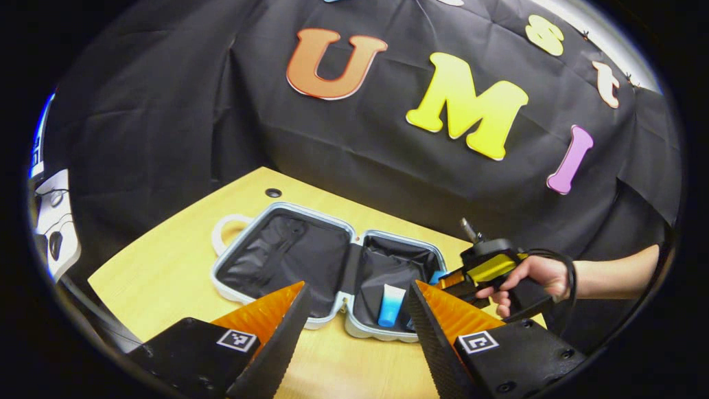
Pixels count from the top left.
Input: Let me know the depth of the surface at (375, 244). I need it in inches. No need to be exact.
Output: 21
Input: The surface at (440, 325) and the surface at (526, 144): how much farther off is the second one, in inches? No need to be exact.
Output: 18
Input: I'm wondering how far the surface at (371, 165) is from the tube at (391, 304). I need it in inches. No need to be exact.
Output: 18
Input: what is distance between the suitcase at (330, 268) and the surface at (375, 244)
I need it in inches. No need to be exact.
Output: 7
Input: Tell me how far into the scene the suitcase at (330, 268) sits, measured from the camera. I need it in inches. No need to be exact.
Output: 16
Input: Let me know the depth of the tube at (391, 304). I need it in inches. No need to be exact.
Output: 15
